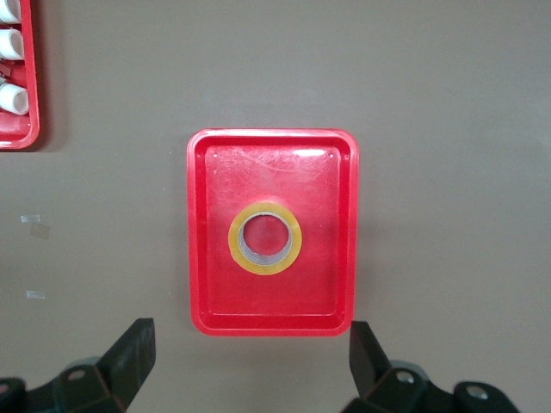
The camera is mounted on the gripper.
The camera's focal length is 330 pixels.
Input: Estimate the camera's range to the spot at pixel [334, 40].
[1] 3.1 in [2] 10.9 in [3] 5.8 in [4] 20.4 in
Output: 4
Input: Give the depth of the spot at pixel [89, 383] relative to the camera.
[1] 6.5 in [2] 4.1 in
Output: 2
Input: How far off is the spot at pixel [284, 386] from whoever took this picture?
[1] 5.6 in [2] 14.4 in [3] 9.0 in [4] 23.0 in
Output: 4
